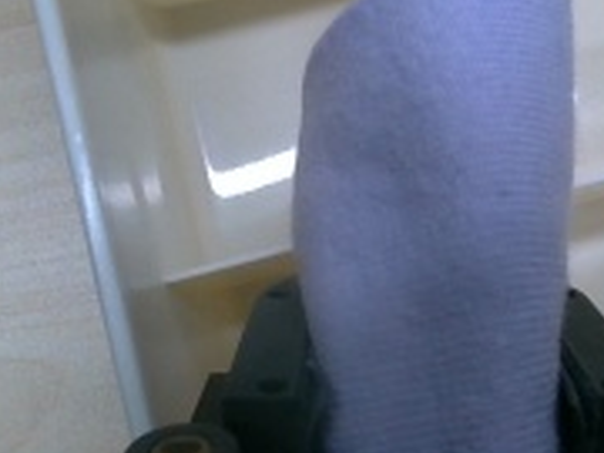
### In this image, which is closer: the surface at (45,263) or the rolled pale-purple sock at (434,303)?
the rolled pale-purple sock at (434,303)

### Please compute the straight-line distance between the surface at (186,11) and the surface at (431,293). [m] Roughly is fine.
about 0.11 m

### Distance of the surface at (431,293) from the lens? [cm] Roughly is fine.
about 8 cm

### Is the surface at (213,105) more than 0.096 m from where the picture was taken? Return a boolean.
true

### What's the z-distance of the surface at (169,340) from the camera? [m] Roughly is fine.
about 0.09 m

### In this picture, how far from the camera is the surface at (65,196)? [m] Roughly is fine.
about 0.16 m

